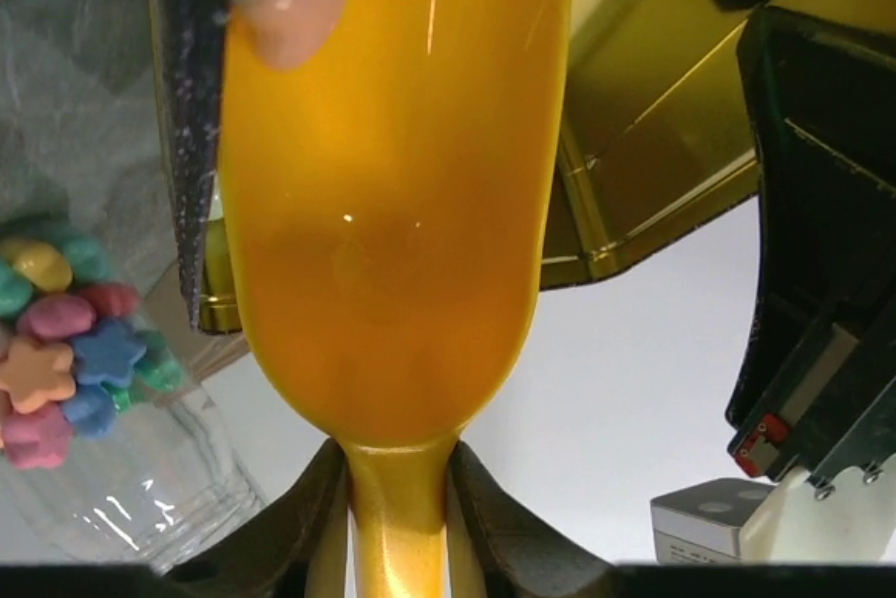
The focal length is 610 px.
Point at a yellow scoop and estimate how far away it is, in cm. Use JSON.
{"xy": [394, 214], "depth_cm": 11.0}
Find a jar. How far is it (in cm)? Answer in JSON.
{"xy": [85, 428], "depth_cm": 20.2}
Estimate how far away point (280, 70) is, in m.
0.099
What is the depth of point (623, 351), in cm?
63.8
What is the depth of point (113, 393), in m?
0.208
